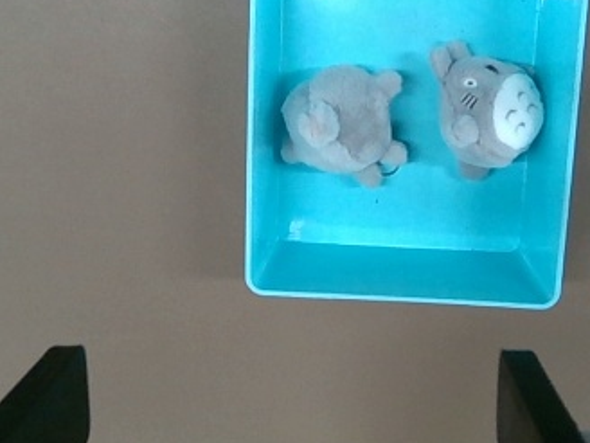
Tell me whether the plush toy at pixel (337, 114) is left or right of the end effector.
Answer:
For the plush toy at pixel (337, 114), it's right.
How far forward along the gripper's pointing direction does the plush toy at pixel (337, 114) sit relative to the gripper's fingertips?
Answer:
About 0.394 metres along the axis.
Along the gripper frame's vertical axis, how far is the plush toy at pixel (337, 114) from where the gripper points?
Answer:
Go 0.038 metres up.
